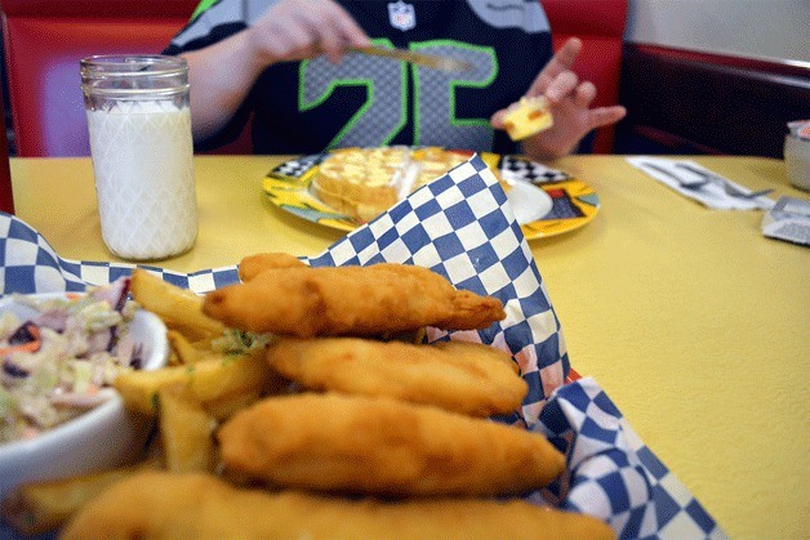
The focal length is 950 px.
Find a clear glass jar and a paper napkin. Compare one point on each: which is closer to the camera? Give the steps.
Clear glass jar: at (142, 154), depth ≈ 58.6 cm
Paper napkin: at (701, 193), depth ≈ 80.8 cm
Depths: 58.6 < 80.8
Answer: clear glass jar
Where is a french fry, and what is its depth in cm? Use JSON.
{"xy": [199, 380], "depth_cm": 40.8}
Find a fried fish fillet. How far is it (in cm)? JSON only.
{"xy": [382, 447], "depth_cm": 37.4}
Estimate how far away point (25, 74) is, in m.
1.050
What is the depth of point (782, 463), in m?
0.463
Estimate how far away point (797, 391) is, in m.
0.511
